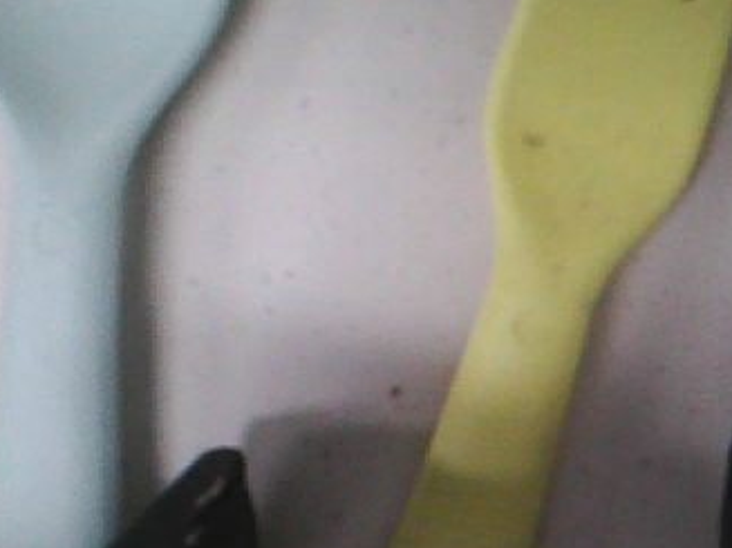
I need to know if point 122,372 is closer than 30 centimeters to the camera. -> yes
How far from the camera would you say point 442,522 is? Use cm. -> 12.0 centimeters
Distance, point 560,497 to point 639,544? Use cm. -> 1.1 centimeters
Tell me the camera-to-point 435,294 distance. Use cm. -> 13.1 centimeters
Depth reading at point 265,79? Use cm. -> 13.2 centimeters
